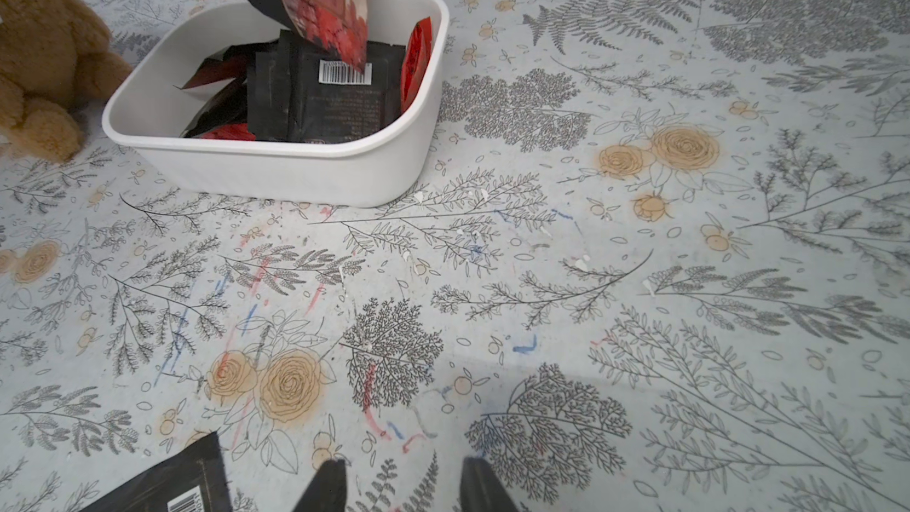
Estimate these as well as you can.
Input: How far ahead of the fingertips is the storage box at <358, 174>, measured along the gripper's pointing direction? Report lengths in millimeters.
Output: roughly 163 millimeters
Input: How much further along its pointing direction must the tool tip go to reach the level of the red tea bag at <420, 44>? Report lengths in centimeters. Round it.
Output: roughly 23 centimeters
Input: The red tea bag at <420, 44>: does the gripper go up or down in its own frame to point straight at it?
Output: up
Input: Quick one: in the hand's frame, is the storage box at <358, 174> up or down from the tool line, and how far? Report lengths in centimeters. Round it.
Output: up: 4 centimeters
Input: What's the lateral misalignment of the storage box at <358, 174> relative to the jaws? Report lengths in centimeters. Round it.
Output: left: 3 centimeters
